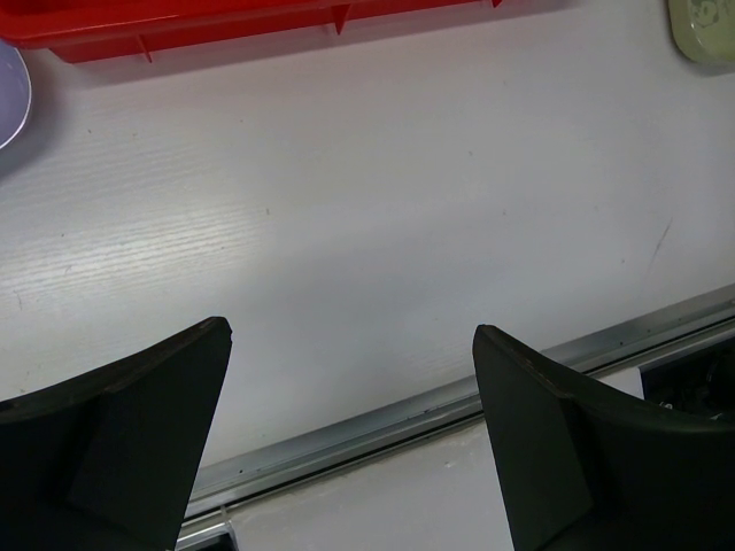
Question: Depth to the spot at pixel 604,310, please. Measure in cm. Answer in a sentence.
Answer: The estimated depth of the spot at pixel 604,310 from the camera is 44.2 centimetres.

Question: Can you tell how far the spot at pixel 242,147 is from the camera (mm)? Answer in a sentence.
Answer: From where the picture was taken, the spot at pixel 242,147 is about 351 millimetres away.

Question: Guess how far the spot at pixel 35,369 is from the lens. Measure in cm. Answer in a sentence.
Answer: The spot at pixel 35,369 has a depth from the camera of 32.2 centimetres.

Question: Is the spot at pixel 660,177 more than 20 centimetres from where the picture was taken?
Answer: Yep.

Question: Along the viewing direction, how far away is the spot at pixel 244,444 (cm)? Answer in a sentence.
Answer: The camera is separated from the spot at pixel 244,444 by 36.1 centimetres.

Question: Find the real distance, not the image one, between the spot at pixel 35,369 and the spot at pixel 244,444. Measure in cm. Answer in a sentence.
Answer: The spot at pixel 35,369 and the spot at pixel 244,444 are 16.1 centimetres apart.

